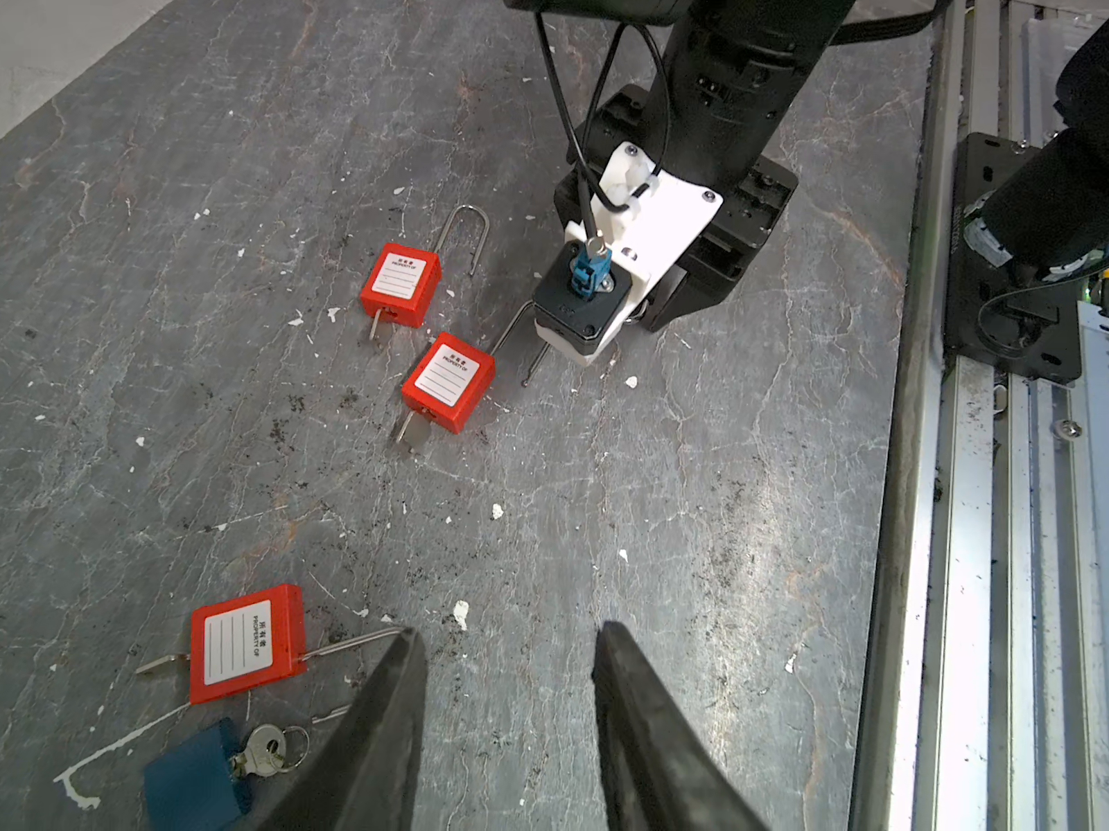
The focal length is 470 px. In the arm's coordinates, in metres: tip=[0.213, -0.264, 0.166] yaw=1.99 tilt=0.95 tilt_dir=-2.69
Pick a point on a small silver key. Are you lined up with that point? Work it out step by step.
Small silver key: at (263, 749)
Going straight down, the gripper lands at: (519, 659)
Offset right in the image ≈ -0.117 m
Offset up in the image ≈ -0.033 m
Image right, in the arm's axes = (cos(yaw), sin(yaw)) = (cos(1.99), sin(1.99)) = (-0.407, 0.913)
Image up, in the arm's axes = (-sin(yaw), cos(yaw)) = (-0.913, -0.407)
Move = offset right × image right + offset up × image up = -0.117 × (-0.407, 0.913) + (-0.033) × (-0.913, -0.407) = (0.078, -0.093) m
Target = tip + move = (0.213, -0.264) + (0.078, -0.093) = (0.291, -0.357) m
Length of the move = √(0.078² + (-0.093)²) = 0.121 m
Lined up (within 0.02 m)? 0.121 ≥ 0.02, so no
